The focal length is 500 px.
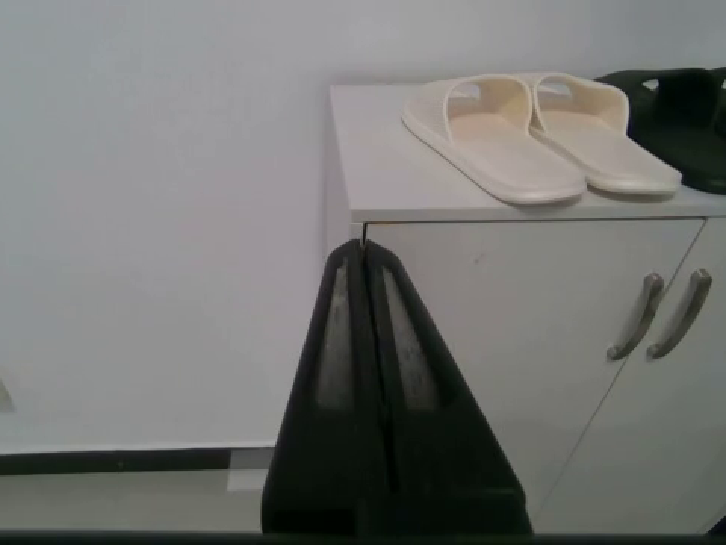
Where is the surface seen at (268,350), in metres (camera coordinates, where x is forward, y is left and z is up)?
(0.669, 0.131, -0.107)

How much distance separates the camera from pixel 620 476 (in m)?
0.526

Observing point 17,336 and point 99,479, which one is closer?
point 17,336

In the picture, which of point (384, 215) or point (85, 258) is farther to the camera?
point (85, 258)

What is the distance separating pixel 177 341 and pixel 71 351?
0.470 feet

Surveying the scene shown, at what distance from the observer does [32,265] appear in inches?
21.42

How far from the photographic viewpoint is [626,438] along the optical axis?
18.91 inches

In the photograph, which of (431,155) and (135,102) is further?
(135,102)

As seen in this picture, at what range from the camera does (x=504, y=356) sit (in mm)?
386

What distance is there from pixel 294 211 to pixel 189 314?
200 mm

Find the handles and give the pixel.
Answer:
(646, 314)

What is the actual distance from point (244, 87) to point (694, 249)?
401mm

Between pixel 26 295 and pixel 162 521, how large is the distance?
15.71 inches

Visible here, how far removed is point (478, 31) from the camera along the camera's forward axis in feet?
1.607

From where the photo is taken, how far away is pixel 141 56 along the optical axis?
1.458ft

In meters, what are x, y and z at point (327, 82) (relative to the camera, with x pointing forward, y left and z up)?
(0.488, 0.036, 0.188)

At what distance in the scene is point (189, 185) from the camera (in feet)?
1.712

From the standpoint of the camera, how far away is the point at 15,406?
0.672 metres
